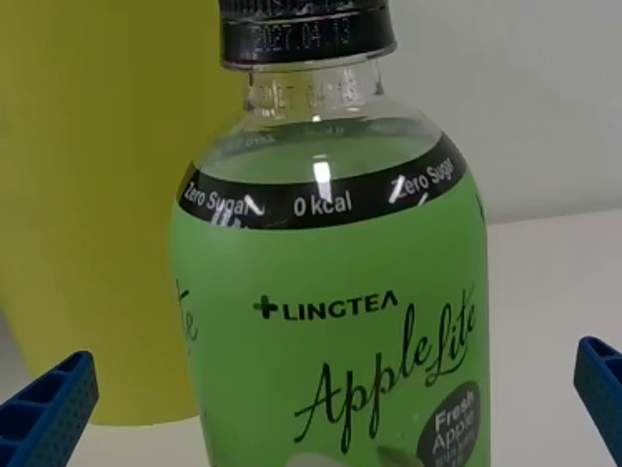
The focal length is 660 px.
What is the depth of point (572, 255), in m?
0.428
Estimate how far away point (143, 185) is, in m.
0.262
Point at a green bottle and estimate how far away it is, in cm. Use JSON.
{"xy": [331, 281], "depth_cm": 10.3}
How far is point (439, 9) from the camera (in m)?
0.433
